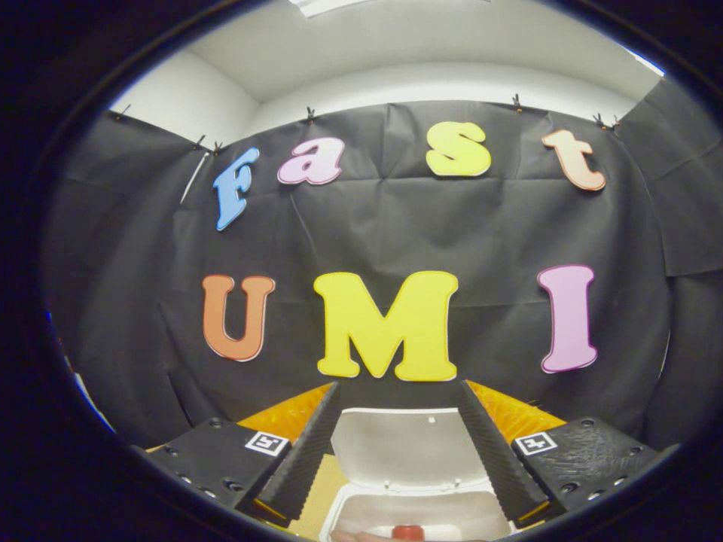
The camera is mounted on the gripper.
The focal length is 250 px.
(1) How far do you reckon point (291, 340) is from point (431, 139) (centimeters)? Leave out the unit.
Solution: 75.9
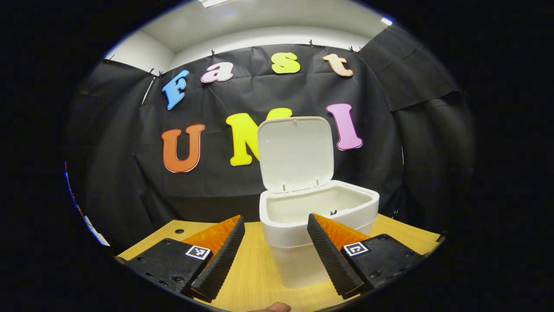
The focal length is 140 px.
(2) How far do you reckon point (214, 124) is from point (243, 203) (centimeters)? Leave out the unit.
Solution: 47.4
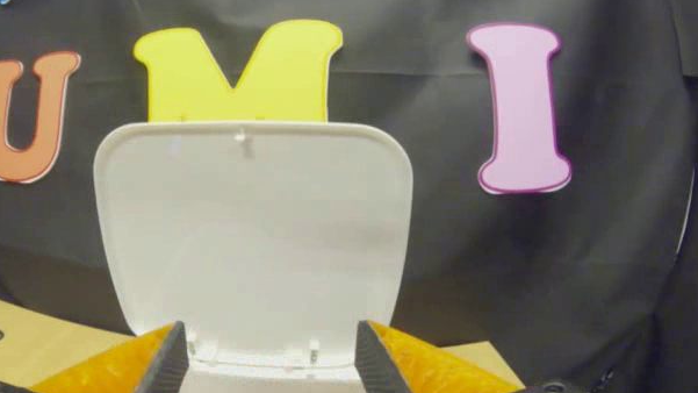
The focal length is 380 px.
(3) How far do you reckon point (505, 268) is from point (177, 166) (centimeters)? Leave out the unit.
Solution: 57.2
